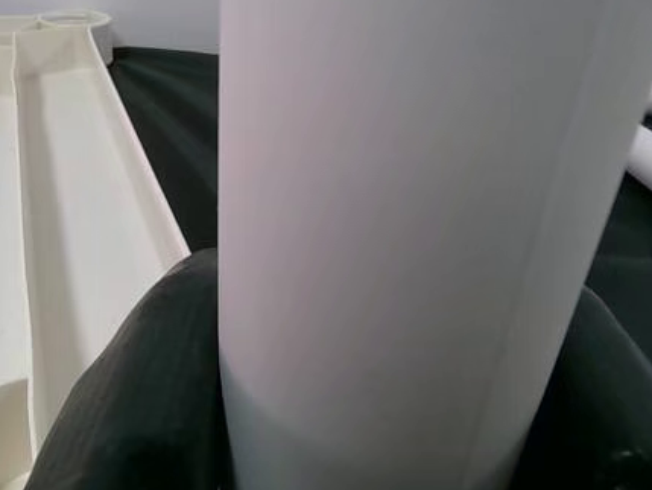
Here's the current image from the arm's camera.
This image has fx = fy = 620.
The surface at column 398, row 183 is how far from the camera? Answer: 5.2 centimetres, roughly.
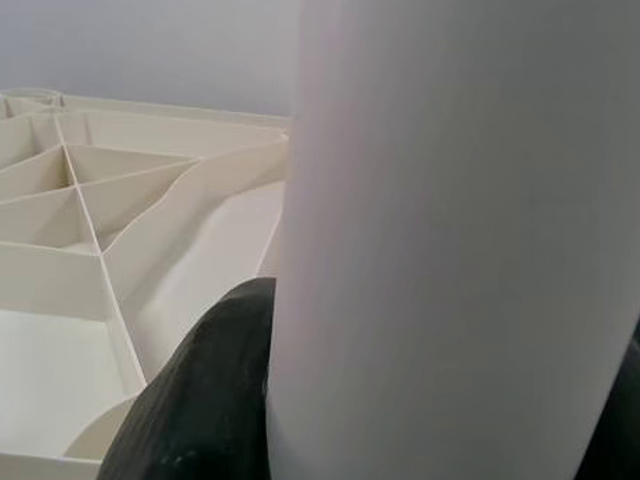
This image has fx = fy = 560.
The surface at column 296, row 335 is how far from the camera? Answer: 5.6 centimetres, roughly.
